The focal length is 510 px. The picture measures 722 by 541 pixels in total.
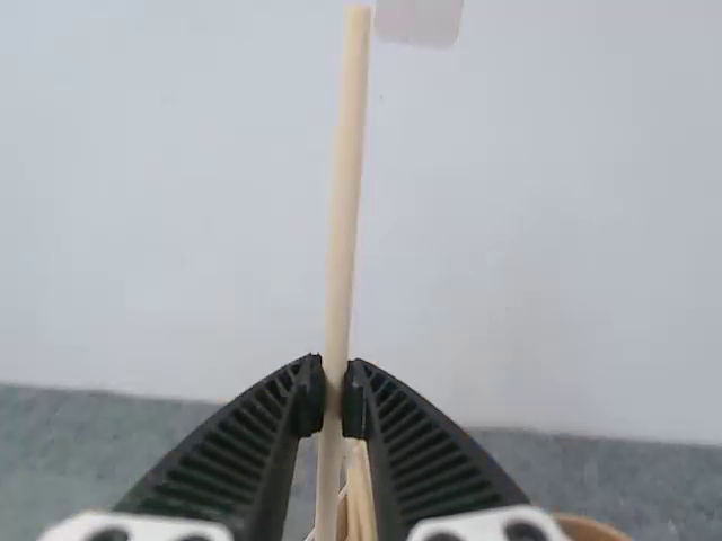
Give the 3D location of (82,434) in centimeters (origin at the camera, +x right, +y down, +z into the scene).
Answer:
(-26.6, 15.1, 47.0)

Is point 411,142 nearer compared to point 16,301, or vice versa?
point 411,142

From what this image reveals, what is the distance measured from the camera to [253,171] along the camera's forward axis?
0.43 m

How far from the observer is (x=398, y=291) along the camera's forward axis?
1.505 feet

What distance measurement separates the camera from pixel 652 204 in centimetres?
39.4

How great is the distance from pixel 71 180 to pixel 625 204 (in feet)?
1.52

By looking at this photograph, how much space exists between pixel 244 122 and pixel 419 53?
147 mm

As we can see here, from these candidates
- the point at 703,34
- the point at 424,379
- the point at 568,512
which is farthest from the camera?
the point at 424,379

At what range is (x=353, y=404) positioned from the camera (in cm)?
11.8

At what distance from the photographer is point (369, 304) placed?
46.9 centimetres

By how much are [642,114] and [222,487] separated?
38.4cm

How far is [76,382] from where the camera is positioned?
0.56 m

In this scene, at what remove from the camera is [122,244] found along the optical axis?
475 millimetres

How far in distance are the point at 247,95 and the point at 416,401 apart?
349 mm

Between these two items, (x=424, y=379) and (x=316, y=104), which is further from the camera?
(x=424, y=379)

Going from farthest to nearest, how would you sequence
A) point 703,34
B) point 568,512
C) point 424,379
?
1. point 424,379
2. point 568,512
3. point 703,34

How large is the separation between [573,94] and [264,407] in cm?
34.4

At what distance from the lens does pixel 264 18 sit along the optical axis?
367 millimetres

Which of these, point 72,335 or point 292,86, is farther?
point 72,335

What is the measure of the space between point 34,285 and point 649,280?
572 mm

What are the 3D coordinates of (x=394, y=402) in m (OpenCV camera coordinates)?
(0.005, 0.028, 0.110)

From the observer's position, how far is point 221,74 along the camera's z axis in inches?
15.42

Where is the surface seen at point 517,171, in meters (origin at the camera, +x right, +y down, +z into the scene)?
(0.113, -0.077, 0.396)
